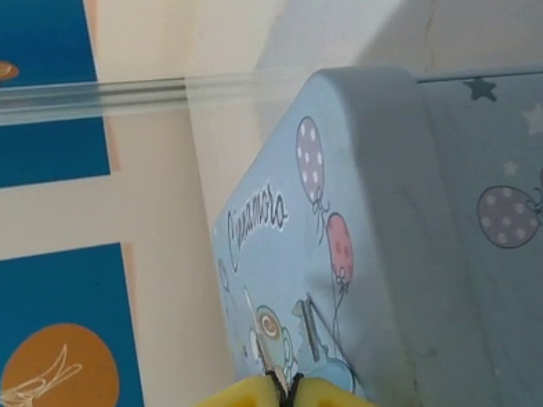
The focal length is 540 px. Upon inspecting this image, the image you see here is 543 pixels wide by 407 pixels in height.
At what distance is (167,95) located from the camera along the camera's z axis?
0.892m

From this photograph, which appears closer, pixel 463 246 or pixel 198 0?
pixel 463 246

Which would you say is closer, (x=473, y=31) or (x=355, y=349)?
(x=355, y=349)

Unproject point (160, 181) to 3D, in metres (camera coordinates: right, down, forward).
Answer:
(-0.177, -0.035, 0.876)

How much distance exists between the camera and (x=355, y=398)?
0.081 meters

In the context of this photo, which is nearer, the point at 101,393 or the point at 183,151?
the point at 101,393

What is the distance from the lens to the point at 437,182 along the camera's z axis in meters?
0.097

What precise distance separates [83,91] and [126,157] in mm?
120

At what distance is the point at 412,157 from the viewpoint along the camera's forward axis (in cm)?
9.7

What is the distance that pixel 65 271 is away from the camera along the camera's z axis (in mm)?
815

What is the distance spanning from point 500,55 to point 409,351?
108mm

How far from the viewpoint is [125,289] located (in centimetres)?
82.8

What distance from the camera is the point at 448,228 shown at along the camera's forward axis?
9.6 cm

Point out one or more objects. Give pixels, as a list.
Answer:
- key [263,349]

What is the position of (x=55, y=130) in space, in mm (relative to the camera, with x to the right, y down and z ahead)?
(-337, -114, 857)

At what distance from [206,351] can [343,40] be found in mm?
660

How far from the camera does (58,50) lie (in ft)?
2.430

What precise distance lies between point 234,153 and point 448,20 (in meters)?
0.387
